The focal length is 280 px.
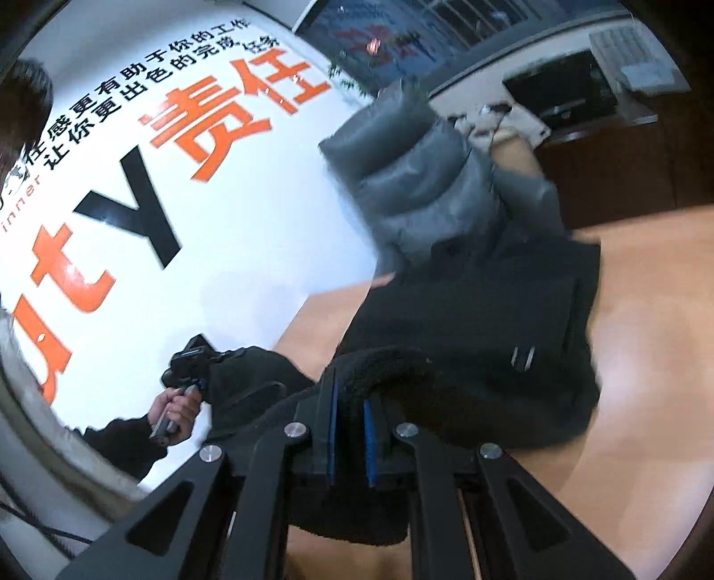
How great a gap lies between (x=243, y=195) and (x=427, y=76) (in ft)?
4.190

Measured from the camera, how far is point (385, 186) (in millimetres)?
1019

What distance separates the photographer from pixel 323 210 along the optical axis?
3.857ft

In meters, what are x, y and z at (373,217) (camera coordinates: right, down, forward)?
(0.111, -0.371, 1.110)

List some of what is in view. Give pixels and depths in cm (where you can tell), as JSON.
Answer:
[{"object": "grey puffer jacket", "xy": [415, 179], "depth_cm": 97.3}, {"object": "printer", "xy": [566, 98]}]

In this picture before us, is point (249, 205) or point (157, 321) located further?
point (249, 205)

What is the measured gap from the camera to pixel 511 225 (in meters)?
0.896

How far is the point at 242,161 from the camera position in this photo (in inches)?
38.64

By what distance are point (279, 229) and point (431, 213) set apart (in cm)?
61.1

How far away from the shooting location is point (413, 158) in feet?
3.092

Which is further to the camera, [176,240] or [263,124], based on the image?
[263,124]

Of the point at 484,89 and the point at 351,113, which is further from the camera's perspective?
the point at 351,113

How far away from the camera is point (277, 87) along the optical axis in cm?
108.9

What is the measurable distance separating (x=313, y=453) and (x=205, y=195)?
1.083m

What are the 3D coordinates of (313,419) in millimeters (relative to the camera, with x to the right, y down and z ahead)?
(-11, 39, 88)

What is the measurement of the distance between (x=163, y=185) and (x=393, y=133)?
904 mm

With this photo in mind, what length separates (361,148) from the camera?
947 mm

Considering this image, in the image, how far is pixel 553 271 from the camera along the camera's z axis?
0.292 meters
